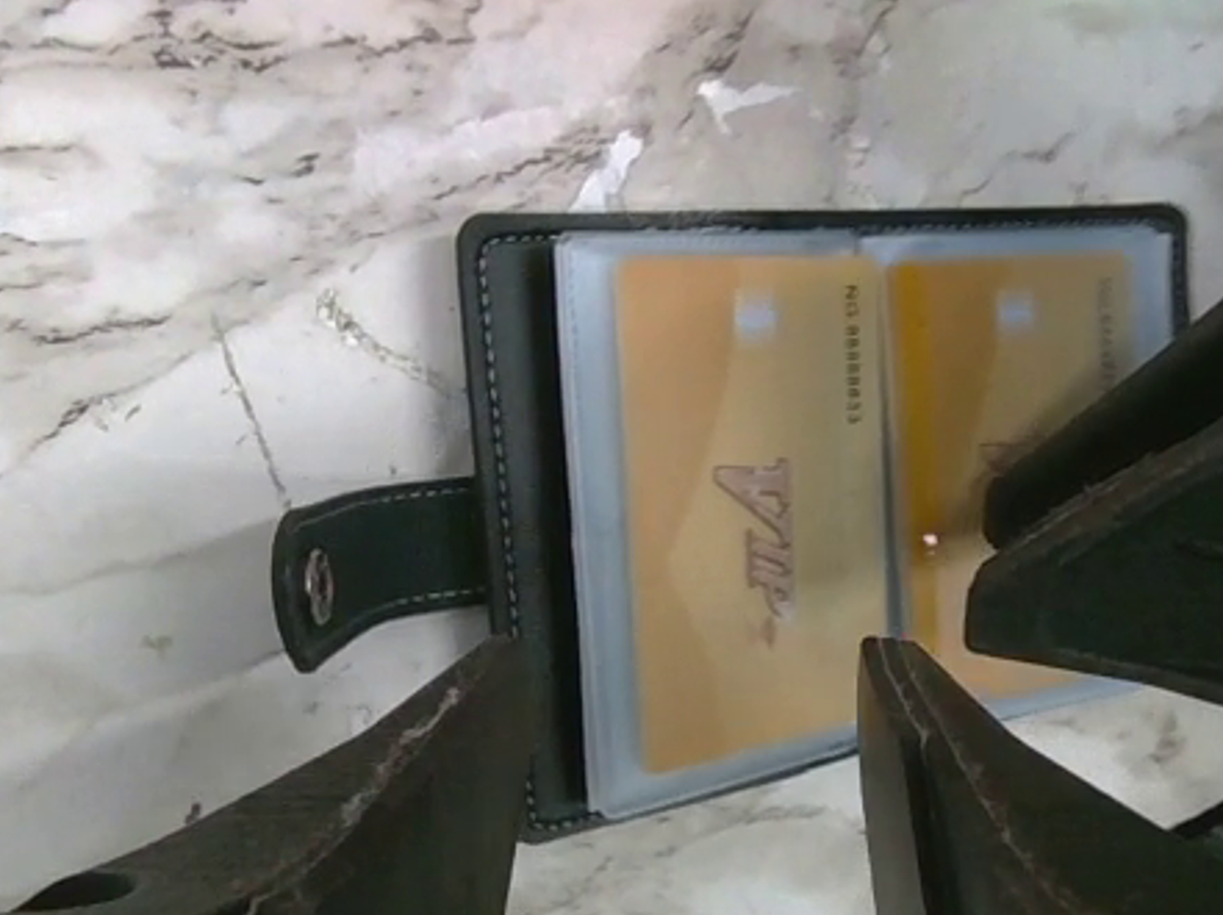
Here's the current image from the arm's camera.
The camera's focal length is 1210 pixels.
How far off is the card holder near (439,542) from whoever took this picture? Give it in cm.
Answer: 19.5 centimeters
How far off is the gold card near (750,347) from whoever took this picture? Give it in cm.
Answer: 20.4 centimeters
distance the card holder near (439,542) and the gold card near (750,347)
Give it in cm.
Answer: 6.1 centimeters
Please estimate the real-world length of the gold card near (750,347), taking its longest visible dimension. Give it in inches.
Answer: 3.3 inches
